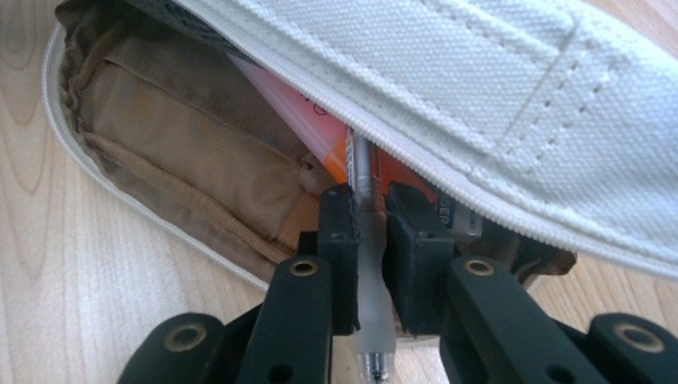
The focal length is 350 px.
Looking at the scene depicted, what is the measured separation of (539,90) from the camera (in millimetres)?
77

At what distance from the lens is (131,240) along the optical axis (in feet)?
0.483

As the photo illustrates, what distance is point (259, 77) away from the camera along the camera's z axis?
11.8 centimetres

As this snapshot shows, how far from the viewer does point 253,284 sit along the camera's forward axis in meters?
0.140

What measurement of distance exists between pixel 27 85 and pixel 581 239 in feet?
0.812

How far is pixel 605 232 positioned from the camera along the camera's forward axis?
0.259 feet

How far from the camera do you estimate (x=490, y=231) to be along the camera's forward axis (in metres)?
0.129

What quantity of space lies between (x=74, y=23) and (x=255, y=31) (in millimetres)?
169

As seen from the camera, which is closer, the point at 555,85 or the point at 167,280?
the point at 555,85

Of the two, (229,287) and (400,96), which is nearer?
(400,96)

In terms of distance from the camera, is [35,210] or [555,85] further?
[35,210]

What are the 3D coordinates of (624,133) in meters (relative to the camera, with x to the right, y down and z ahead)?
(0.062, -0.012, 0.074)

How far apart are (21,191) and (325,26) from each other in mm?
164

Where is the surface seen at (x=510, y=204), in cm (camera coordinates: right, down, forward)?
(4.0, 0.3, 8.1)

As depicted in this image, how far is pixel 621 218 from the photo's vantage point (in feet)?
0.259

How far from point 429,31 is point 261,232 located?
102mm

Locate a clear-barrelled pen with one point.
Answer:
[371, 264]

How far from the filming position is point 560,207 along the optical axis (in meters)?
0.081
